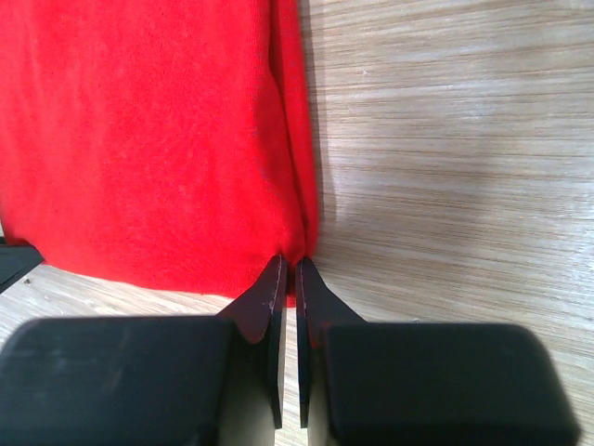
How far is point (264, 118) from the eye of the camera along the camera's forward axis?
0.133m

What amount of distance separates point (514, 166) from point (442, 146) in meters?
0.021

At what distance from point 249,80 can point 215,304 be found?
114mm

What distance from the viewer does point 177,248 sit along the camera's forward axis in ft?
0.590

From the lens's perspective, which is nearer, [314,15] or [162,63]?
[314,15]

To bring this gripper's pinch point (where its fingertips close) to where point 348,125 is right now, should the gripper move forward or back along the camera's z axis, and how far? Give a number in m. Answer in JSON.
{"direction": "back", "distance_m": 0.023}

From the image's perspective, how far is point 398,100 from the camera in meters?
0.115

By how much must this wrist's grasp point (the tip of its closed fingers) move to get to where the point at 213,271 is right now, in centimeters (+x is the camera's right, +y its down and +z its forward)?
(-3.7, 0.5, 2.3)

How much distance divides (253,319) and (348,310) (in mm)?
24

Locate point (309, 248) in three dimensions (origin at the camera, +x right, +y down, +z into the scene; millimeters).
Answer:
(4, 10, 145)

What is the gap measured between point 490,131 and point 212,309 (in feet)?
0.504

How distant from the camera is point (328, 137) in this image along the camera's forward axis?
0.131 meters

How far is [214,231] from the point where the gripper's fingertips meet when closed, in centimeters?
4.0

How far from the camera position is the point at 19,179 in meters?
0.240

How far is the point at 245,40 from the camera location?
0.127 metres

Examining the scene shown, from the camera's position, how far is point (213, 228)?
6.42 inches

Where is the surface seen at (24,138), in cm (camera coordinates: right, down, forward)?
(-17.0, -5.2, 22.3)

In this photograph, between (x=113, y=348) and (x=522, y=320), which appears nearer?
(x=113, y=348)

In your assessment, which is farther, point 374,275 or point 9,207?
point 9,207

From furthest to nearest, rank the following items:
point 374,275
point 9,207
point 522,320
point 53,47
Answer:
1. point 9,207
2. point 53,47
3. point 374,275
4. point 522,320

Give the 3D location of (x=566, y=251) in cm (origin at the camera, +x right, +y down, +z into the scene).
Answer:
(7.8, 0.8, 10.5)

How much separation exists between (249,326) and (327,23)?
0.099 meters

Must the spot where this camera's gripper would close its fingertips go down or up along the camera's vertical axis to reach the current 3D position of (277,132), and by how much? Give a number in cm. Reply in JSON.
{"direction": "up", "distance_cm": 5.2}

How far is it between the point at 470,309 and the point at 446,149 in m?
0.056

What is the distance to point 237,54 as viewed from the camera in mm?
131

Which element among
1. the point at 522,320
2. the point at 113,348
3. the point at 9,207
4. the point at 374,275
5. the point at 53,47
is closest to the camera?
the point at 113,348

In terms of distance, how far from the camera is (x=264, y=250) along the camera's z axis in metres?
0.153
